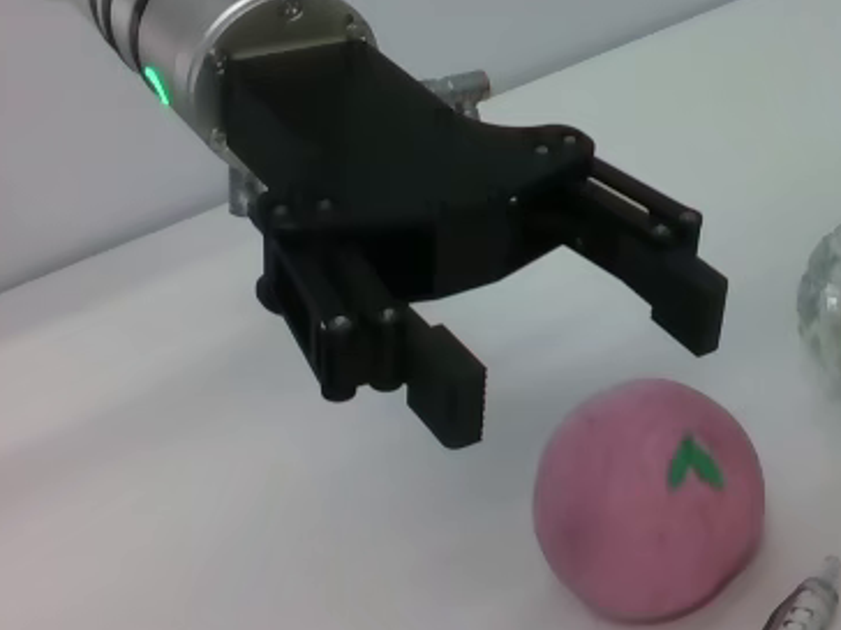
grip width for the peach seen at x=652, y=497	0.067 meters.
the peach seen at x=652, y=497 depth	0.391 meters.
